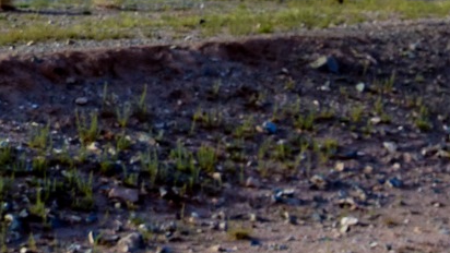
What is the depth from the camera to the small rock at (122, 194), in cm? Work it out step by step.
Edges: (108, 191), (140, 198)
True size across the view ~ 31.3 cm
Apparent size = sqrt((140 - 108)**2 + (198 - 191)**2) = 33 px
Focal length ~ 1280 px
Distance = focal length * true size / apparent size = 1280 * 31.3 / 33 = 1214.1 cm
